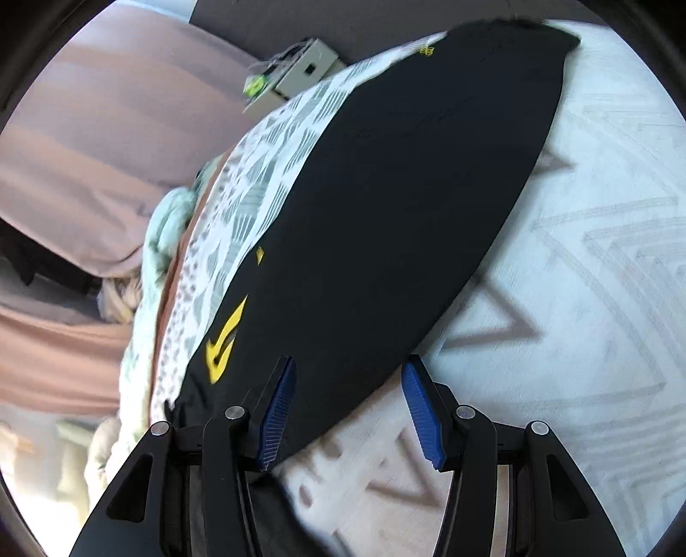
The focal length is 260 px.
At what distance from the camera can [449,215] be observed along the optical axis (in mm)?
106

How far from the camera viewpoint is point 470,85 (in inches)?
4.20

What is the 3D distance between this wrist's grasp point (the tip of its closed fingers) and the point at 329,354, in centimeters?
1.2

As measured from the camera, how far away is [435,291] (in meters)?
0.10

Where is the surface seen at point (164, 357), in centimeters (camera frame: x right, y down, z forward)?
(-43.8, 14.8, 51.6)

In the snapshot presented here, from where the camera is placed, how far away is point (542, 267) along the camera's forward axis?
3.41 inches

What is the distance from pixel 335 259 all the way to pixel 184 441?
0.364ft

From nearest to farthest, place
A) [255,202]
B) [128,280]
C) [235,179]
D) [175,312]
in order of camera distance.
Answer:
[255,202], [235,179], [175,312], [128,280]

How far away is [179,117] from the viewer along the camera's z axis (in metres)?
0.88

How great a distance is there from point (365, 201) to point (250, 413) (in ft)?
0.37

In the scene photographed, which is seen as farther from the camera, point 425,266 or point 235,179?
point 235,179

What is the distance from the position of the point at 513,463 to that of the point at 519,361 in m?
0.04

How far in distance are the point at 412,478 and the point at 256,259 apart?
0.745 feet

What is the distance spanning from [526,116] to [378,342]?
0.14 m

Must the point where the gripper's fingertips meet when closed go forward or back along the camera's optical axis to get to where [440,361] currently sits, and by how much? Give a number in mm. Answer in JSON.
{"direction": "back", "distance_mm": 23}

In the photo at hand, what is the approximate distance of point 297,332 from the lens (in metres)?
0.15

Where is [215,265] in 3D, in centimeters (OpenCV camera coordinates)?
(-19.9, -4.6, 36.6)

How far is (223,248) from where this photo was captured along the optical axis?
35.6 cm

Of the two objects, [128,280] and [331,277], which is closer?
[331,277]

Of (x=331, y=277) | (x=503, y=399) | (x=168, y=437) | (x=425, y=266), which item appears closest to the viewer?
(x=168, y=437)

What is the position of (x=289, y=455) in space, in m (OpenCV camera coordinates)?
(-0.037, 0.104, 0.147)

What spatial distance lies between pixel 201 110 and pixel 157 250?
79.4 centimetres

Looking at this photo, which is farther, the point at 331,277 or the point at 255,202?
the point at 255,202

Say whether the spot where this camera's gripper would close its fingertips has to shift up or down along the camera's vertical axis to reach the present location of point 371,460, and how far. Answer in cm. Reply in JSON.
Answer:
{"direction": "down", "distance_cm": 4.5}

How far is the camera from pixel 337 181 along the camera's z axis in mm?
151

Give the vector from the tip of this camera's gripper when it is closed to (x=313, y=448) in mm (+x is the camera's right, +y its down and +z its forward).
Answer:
(-21, 55, 10)

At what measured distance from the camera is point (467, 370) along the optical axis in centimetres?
9.8
